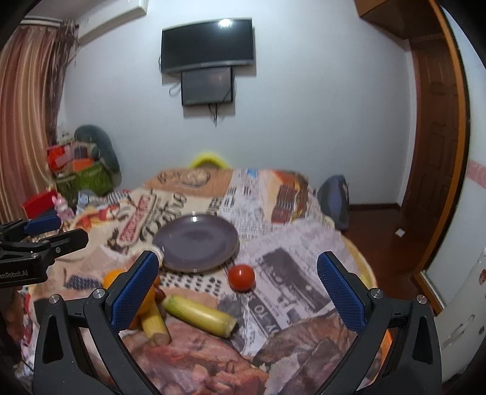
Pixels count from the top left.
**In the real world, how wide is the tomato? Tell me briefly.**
The tomato: about 48 millimeters.

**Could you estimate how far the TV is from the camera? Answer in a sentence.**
I'd estimate 1043 millimeters.

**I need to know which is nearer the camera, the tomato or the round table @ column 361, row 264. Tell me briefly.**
the tomato

